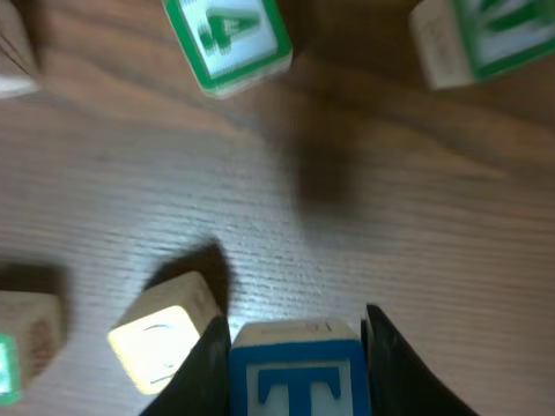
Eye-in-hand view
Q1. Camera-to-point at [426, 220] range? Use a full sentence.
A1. In this image, the depth of the point at [426, 220] is roughly 154 mm.

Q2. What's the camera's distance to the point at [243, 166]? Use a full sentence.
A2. The camera sees the point at [243, 166] at a depth of 150 mm.

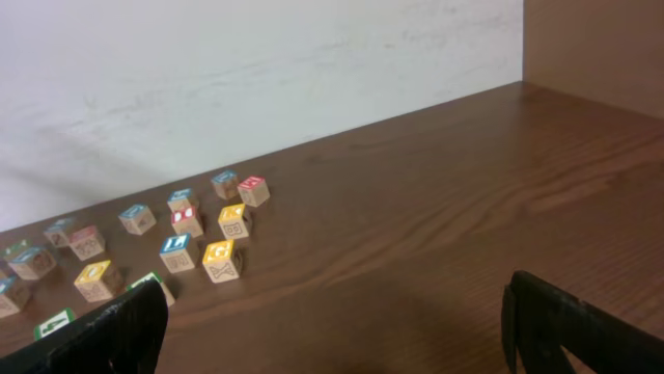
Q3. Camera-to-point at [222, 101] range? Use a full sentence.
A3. In this image, the depth of the point at [222, 101] is roughly 561 mm.

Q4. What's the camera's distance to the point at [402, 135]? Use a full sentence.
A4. The camera sees the point at [402, 135] at a depth of 575 mm.

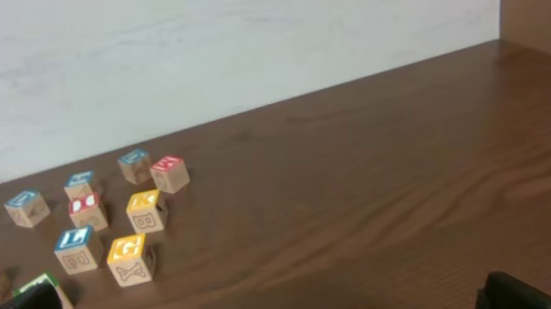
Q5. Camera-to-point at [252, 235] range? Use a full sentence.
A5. In this image, the depth of the point at [252, 235] is roughly 378 mm.

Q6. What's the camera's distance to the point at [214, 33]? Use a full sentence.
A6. The camera sees the point at [214, 33] at a depth of 572 mm.

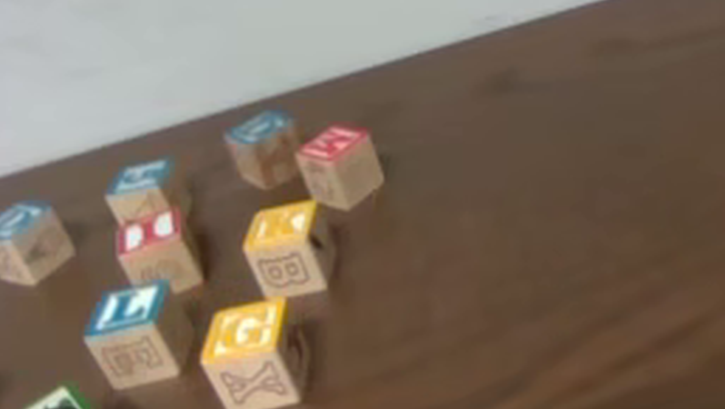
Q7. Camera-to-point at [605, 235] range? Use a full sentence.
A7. In this image, the depth of the point at [605, 235] is roughly 398 mm.

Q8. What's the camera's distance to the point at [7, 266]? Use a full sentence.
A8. The camera sees the point at [7, 266] at a depth of 516 mm.

